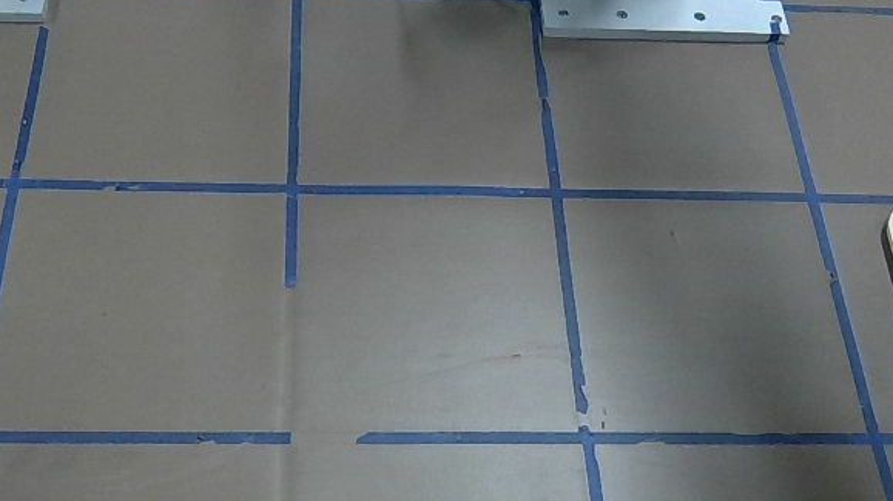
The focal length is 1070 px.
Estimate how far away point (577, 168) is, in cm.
99.5
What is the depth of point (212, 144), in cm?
99.2
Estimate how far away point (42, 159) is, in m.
0.980
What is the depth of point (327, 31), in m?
1.069
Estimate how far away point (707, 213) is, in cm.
98.3
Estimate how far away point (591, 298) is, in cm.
93.2
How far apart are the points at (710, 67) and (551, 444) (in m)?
0.442
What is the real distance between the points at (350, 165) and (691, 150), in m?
0.324
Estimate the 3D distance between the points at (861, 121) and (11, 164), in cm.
80.4
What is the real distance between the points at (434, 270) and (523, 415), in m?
0.151
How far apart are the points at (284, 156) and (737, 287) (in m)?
0.423
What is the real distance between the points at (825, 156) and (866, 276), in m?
0.135
